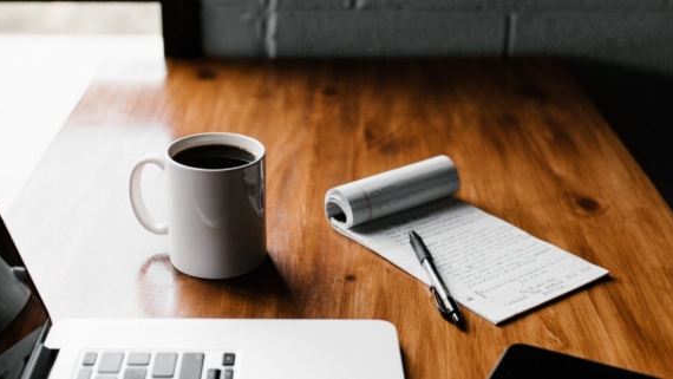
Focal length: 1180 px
**How far apart are the mug handle @ (138, 195) and the white ceramic mug @ (209, 208) in real space, point to point?**
74 mm

**Jaw opening for the white ceramic mug?**
83 mm

**In terms of depth, which comes first from the camera: the white ceramic mug or the rolled notepad cover?**
The white ceramic mug

**Can u tell how long the rolled notepad cover is**
105 mm

**In three-dimensional space, how far apart are the pen @ (435, 280) and the notepad @ (455, 241)?**
72 mm

**Judging by the image, how wide do you think the mug handle is?**
31 mm

